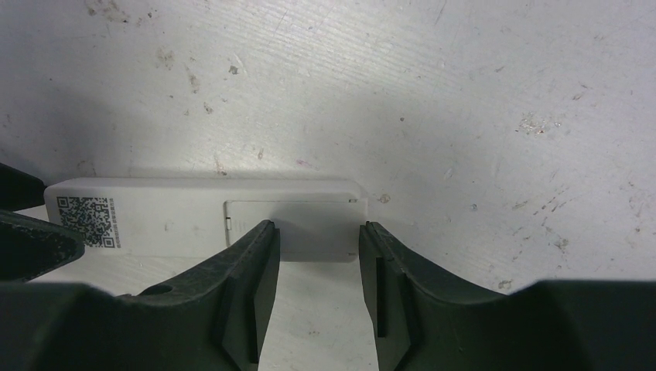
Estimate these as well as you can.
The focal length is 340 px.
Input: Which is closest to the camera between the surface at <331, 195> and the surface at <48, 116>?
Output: the surface at <331, 195>
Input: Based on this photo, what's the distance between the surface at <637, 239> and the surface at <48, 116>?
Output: 298 mm
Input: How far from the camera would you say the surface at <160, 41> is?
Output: 155 mm
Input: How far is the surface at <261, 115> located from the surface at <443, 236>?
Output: 108 mm
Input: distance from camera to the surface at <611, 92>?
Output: 146 mm
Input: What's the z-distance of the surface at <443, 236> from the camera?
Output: 168 mm
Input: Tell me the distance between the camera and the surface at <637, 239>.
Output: 161 mm
